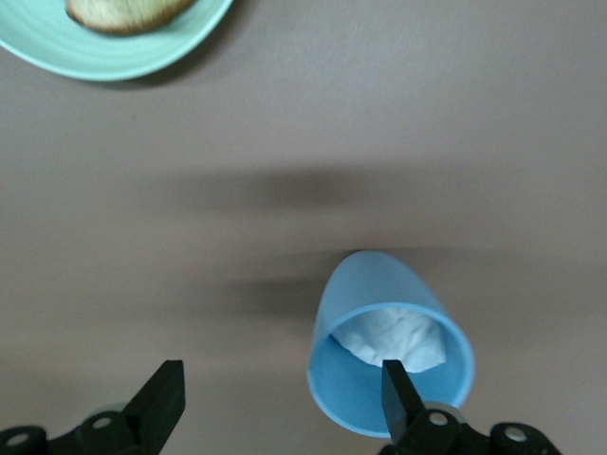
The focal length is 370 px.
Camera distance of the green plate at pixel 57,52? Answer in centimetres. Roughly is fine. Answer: 22 centimetres.
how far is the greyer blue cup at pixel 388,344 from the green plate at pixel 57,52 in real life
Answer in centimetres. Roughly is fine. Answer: 27 centimetres.
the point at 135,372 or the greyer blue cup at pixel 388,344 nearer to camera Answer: The greyer blue cup at pixel 388,344.
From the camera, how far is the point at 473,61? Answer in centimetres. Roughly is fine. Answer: 23 centimetres.
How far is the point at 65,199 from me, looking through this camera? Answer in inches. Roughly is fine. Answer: 11 inches.
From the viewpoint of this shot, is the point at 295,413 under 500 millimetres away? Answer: Yep.
